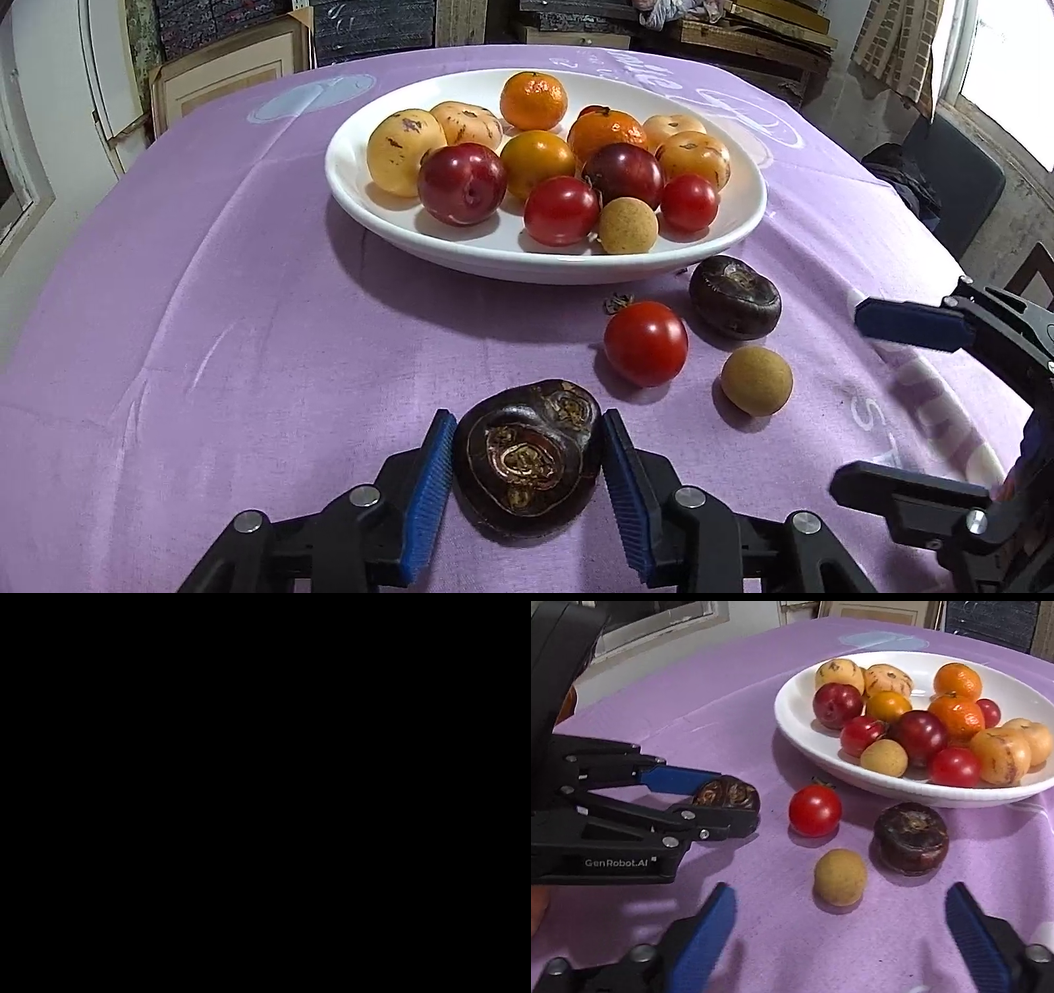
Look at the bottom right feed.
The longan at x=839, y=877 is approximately 2.5 centimetres in width.
